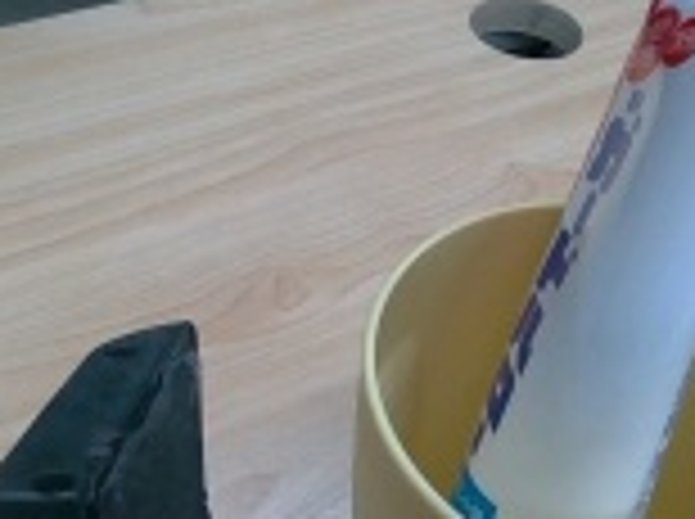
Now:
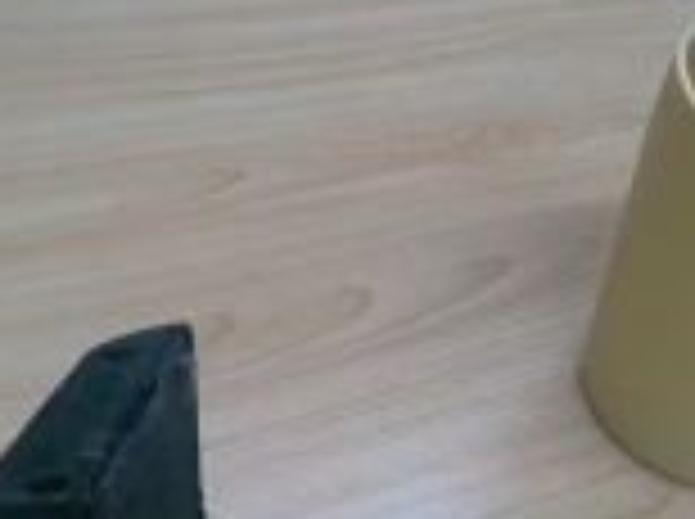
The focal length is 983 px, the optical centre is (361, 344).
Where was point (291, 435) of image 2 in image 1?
out of view
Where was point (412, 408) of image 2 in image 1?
out of view
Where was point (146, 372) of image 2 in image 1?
on the gripper
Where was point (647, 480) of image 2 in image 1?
out of view
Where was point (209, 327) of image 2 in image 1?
out of view
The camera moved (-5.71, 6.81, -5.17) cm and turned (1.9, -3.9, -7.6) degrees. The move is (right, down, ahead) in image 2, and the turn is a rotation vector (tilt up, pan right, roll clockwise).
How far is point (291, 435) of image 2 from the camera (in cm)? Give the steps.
Match in image 1: out of view, so can't triangulate
Depth ≈ 25.8 cm
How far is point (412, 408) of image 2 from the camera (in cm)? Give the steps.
Match in image 1: out of view, so can't triangulate
Depth ≈ 26.9 cm
